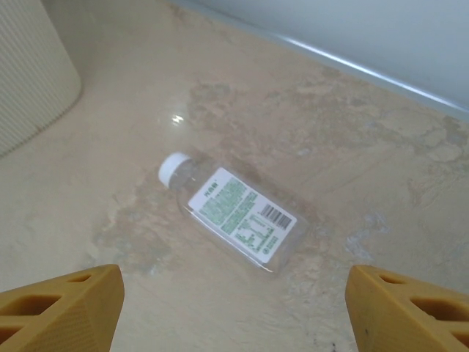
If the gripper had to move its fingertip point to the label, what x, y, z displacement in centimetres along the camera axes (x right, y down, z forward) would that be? -0.6, -0.4, 18.4
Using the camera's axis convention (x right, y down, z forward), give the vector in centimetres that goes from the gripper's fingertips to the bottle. 2.5, 1.6, 17.0
